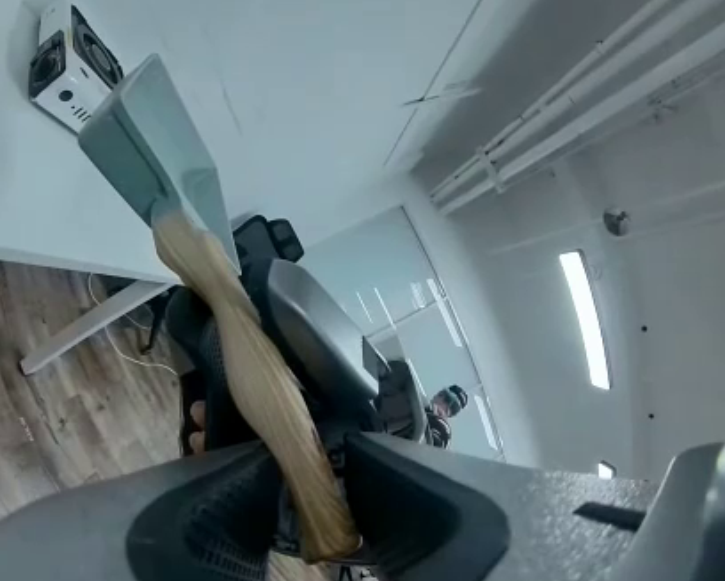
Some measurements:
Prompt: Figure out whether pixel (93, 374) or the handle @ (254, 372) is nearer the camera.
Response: The handle @ (254, 372).

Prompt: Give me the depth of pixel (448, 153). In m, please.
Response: Approximately 2.89 metres.

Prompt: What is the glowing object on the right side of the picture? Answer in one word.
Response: Light

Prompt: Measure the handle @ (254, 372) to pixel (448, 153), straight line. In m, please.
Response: Approximately 3.36 metres.

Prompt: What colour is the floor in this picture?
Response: The floor is a brownish wood colour with some grey in it.

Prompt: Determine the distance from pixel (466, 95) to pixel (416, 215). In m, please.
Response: Approximately 1.36 metres.

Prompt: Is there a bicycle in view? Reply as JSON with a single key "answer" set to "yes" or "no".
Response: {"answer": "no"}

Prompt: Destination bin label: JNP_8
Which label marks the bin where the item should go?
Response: The item should go in the bin labelled JNP_8.

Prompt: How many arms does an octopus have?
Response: An octopus has eight arms.

